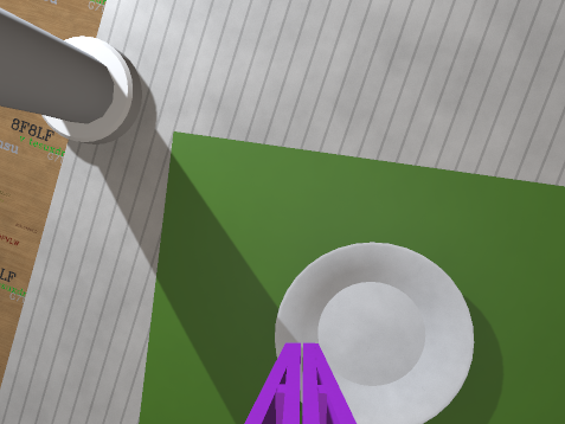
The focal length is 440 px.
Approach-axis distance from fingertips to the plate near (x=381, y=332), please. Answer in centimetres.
Along the tool axis, the plate near (x=381, y=332) sits beyond the tool tip by 24.1 centimetres.
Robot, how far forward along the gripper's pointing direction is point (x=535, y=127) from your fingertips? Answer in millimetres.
To be level with point (x=535, y=127), the gripper must still advance 264 millimetres.
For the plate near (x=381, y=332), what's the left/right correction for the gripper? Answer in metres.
Laterally, the plate near (x=381, y=332) lies away from the gripper tips by 0.069 metres right.
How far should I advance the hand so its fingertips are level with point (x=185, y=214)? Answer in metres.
Projected onto the approach axis, the distance from the fingertips to point (x=185, y=214) comes to 0.278 metres.
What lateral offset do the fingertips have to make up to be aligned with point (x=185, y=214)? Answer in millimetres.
Measured left/right from the fingertips, point (x=185, y=214) sits 107 millimetres left.
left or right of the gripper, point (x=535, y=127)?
To line up with point (x=535, y=127), the gripper must shift right.
